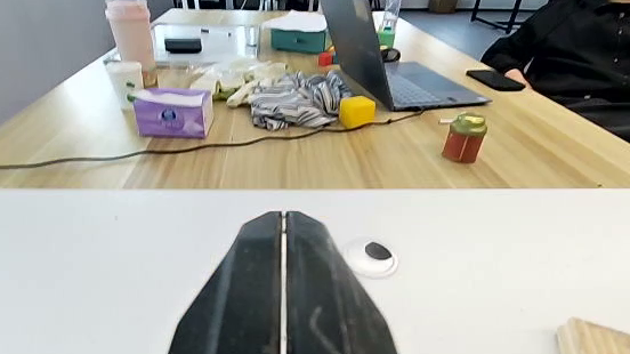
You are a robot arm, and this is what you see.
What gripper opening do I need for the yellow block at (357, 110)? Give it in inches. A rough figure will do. 3 in, roughly.
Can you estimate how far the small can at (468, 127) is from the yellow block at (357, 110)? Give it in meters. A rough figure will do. About 0.18 m apart.
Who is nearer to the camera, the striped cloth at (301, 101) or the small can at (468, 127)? It's the small can.
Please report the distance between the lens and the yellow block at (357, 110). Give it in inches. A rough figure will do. Maybe 25 in.
